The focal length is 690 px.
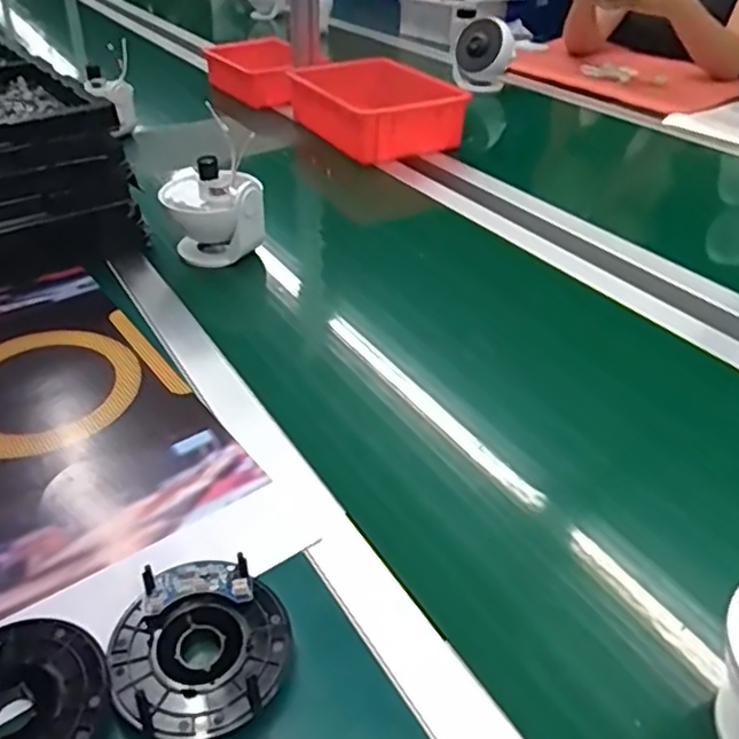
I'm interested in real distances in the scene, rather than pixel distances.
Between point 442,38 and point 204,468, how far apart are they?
5.252 feet

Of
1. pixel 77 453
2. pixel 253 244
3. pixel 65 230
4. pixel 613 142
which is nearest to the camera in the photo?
pixel 77 453

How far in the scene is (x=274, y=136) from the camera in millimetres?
1276

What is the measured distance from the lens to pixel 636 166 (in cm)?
164.2

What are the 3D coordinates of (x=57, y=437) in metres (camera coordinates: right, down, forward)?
(-0.257, 0.055, 0.559)

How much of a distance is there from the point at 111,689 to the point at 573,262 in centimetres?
74.2

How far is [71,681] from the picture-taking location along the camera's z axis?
381 millimetres

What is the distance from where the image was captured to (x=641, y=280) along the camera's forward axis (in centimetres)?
86.7

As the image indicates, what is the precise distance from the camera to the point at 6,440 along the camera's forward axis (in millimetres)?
560

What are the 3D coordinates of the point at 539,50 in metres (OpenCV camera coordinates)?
(0.415, -0.787, 1.701)

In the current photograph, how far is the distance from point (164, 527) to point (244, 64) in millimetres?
1108

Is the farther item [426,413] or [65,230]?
[65,230]

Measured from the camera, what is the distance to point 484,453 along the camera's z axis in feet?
1.849

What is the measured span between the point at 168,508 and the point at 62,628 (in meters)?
0.115

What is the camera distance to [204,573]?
1.411ft

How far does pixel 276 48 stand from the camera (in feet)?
4.362

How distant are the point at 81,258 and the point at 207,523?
1.385 ft

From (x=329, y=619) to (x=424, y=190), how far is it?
76.7 centimetres

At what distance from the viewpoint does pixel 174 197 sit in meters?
0.804

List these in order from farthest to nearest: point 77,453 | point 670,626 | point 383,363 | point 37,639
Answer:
point 383,363
point 77,453
point 670,626
point 37,639

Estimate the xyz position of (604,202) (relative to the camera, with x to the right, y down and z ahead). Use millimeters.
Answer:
(545, -393, 1640)

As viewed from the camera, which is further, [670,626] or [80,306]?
[80,306]

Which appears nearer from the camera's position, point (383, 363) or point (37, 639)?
point (37, 639)
